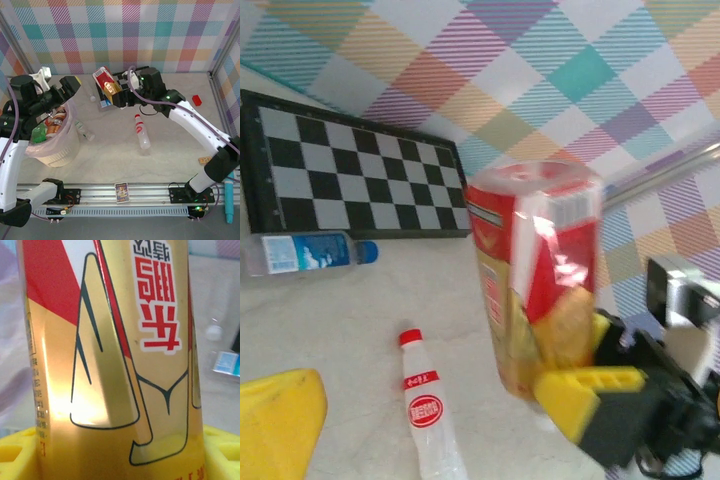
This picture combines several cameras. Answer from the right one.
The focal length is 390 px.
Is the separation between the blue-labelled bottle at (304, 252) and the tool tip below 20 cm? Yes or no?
No.

